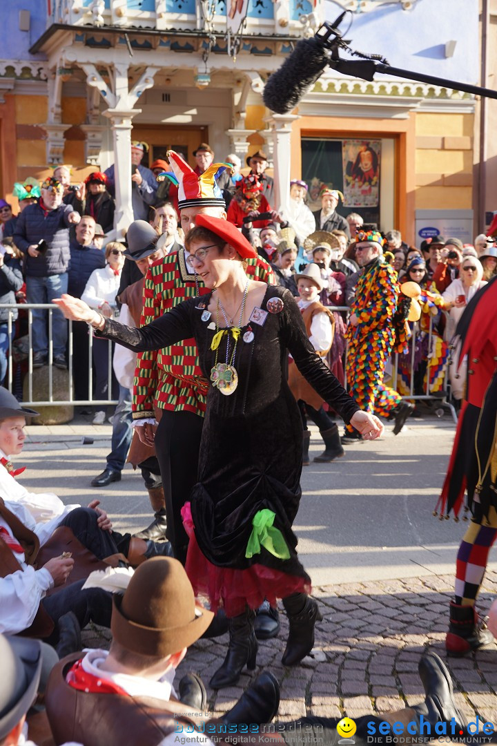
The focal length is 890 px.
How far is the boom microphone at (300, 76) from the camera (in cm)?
376.0
